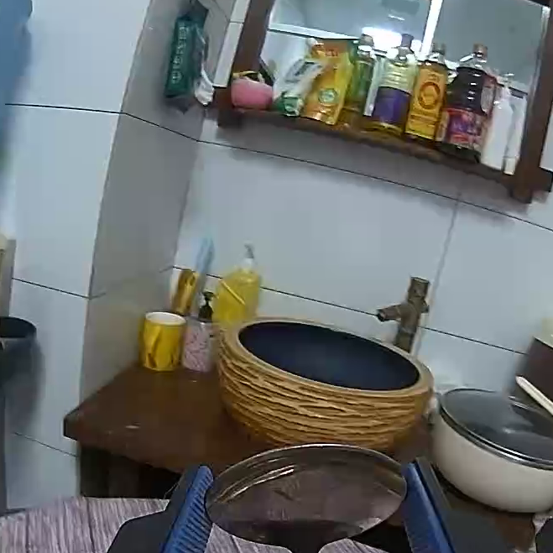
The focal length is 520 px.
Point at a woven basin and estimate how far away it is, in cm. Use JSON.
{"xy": [299, 381], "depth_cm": 74.8}
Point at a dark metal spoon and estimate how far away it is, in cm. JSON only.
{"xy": [299, 498], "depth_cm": 11.2}
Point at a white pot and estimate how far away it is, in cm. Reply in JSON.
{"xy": [514, 483], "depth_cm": 72.0}
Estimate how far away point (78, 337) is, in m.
0.793
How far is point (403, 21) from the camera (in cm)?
97.8
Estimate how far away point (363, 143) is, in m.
1.014
